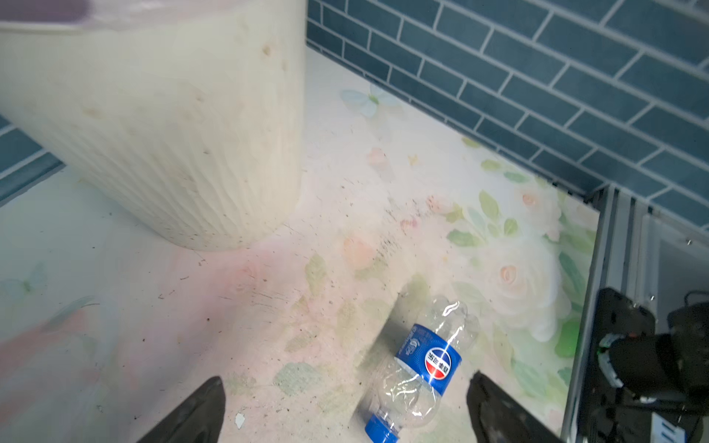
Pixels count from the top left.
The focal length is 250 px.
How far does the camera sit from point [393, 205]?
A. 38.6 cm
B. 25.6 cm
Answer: A.
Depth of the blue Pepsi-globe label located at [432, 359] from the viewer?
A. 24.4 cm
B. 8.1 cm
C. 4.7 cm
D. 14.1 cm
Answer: A.
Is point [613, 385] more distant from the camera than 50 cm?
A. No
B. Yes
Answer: A.
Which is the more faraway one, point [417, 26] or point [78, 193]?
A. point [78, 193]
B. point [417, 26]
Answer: B.
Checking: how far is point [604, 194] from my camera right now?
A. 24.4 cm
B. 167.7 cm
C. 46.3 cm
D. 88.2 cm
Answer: C.
